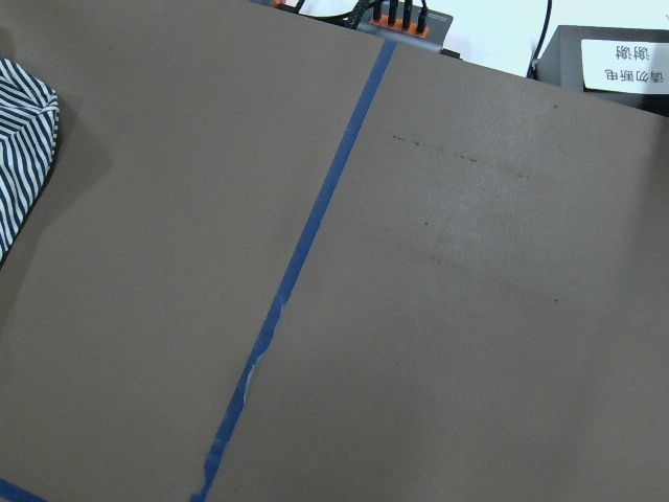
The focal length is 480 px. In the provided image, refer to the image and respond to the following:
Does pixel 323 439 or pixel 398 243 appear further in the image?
pixel 398 243

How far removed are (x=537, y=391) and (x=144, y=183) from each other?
0.316 metres

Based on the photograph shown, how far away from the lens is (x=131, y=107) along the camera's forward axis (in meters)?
0.387

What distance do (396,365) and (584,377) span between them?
122 mm

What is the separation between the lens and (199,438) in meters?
0.319

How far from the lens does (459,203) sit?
35.0 centimetres

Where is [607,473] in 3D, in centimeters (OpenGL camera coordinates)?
(16.9, -13.9, -29.9)

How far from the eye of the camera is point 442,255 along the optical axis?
0.341 meters

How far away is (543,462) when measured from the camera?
303mm

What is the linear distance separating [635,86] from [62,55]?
47.7 centimetres

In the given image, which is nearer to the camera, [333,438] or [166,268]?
[333,438]

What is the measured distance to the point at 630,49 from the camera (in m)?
0.405

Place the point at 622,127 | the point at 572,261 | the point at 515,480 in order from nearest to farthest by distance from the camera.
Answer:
the point at 515,480, the point at 572,261, the point at 622,127

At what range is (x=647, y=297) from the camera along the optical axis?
32.5 cm

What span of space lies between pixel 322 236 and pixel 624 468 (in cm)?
24.4

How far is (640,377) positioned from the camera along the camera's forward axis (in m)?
0.313

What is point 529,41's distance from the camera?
1.604 ft

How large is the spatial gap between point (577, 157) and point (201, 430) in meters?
0.327

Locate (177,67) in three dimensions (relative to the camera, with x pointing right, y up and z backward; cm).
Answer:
(-12.9, 14.8, -39.3)

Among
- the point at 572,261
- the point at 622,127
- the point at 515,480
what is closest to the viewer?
the point at 515,480

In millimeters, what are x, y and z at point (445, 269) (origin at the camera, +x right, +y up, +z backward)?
(77, -14, -338)

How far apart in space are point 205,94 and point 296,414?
9.99 inches

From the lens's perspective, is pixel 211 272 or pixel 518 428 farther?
pixel 211 272
